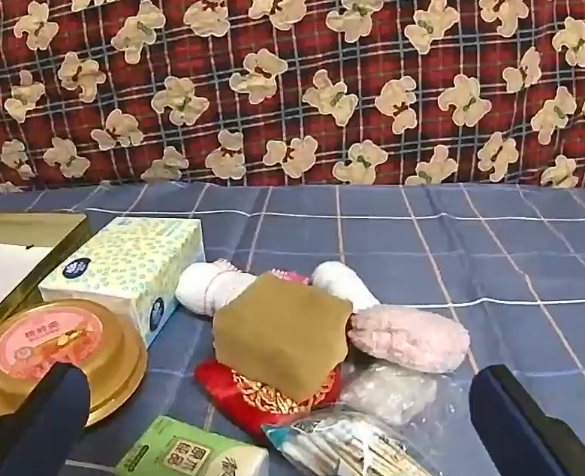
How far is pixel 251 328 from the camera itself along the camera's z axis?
0.244m

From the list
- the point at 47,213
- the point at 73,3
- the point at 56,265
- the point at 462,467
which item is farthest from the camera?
the point at 73,3

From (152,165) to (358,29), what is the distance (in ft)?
1.110

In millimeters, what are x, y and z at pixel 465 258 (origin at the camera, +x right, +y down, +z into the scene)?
(176, 21, 445)

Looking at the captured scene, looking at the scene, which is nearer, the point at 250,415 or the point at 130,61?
the point at 250,415

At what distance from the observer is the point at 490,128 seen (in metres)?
0.591

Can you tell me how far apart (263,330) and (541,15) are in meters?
0.563

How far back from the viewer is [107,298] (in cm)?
30.7

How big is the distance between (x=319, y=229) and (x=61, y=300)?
0.295 m

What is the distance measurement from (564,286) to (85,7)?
0.645m

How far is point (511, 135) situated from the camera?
23.43 inches

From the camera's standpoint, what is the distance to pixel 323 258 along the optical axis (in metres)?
0.452

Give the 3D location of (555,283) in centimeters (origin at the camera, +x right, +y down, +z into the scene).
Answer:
(25.5, 4.4, 39.4)

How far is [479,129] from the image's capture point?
0.594 m

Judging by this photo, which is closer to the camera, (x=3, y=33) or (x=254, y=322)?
(x=254, y=322)

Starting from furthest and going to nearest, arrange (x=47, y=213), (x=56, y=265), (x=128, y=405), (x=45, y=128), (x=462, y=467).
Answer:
(x=45, y=128), (x=47, y=213), (x=56, y=265), (x=128, y=405), (x=462, y=467)

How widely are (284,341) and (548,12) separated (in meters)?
0.575

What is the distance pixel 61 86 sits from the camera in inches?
22.07

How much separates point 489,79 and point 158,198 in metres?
0.475

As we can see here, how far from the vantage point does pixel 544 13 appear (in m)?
0.506

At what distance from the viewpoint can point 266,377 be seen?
250 millimetres

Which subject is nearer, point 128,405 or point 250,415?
point 250,415

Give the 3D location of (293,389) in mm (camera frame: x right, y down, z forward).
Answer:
(1, 82, 243)
